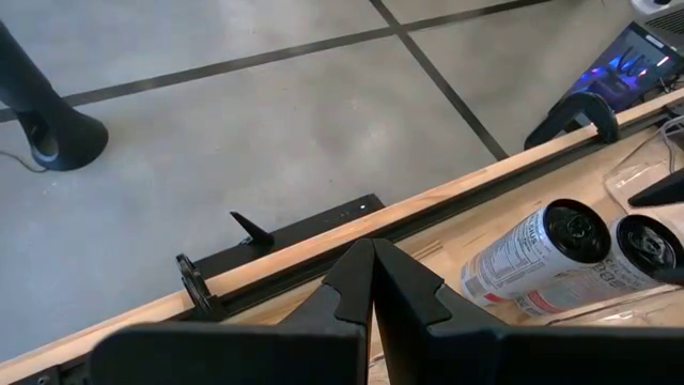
**Question:** Who is nearer to the camera, the point at [180, 178] or the point at [477, 190]?
**Answer:** point at [477, 190]

**Question:** closer to camera: the point at [162, 33] or the point at [498, 187]?
**Answer:** point at [498, 187]

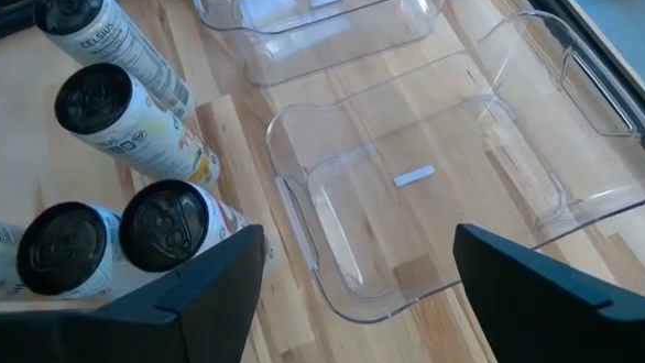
**Question:** closer to camera: the point at [304, 53] or the point at [537, 132]?
**Answer:** point at [537, 132]

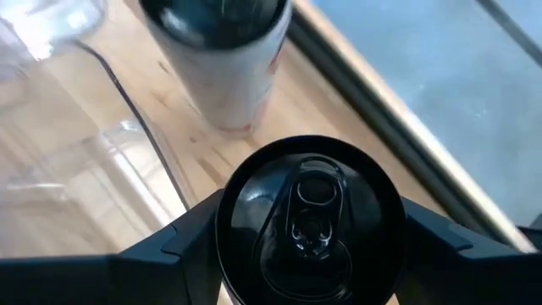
**Question:** closer to camera: the point at [47, 223] or the point at [462, 240]?
**Answer:** point at [462, 240]

